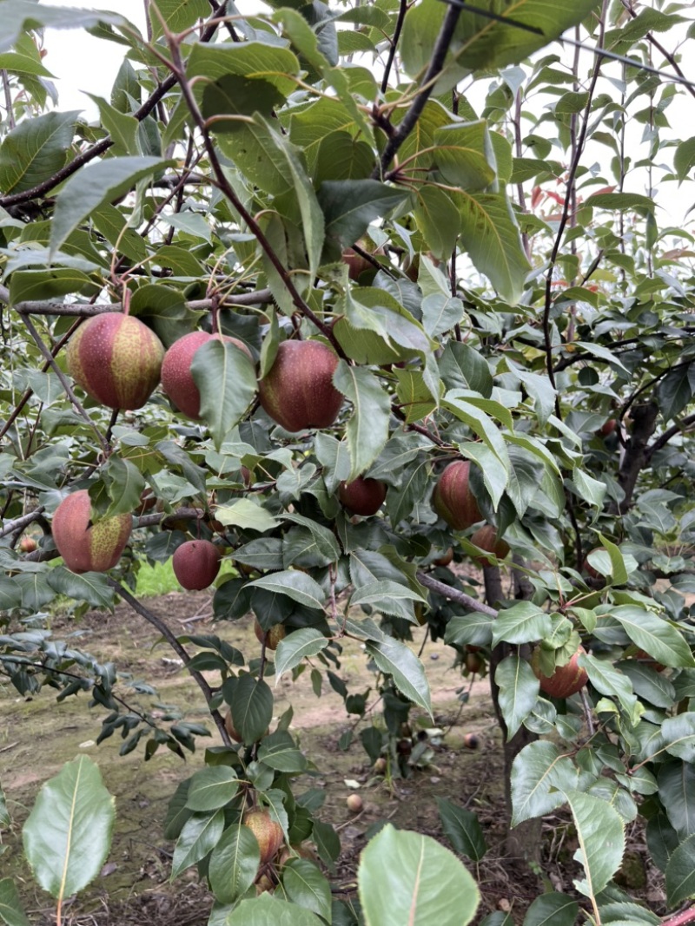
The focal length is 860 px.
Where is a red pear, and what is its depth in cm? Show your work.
Pixel: (115, 360)
Opposite edges: (80, 326), (151, 394)
Span in the image = sqrt((151 - 80)**2 + (394 - 326)**2) = 98 px
Physical span ~ 7.8 cm
Depth = focal length * physical span / span in the image = 860 * 7.8 / 98 = 68.4 cm
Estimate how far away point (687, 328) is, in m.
1.359
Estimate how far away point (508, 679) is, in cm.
90.4
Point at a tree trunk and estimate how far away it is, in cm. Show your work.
Pixel: (512, 746)
Opposite edges: (495, 566), (523, 860)
Span in the image = sqrt((523 - 495)**2 + (860 - 566)**2) = 295 px
Physical span ~ 52.9 cm
Depth = focal length * physical span / span in the image = 860 * 52.9 / 295 = 154.2 cm
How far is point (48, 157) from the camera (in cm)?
86.0
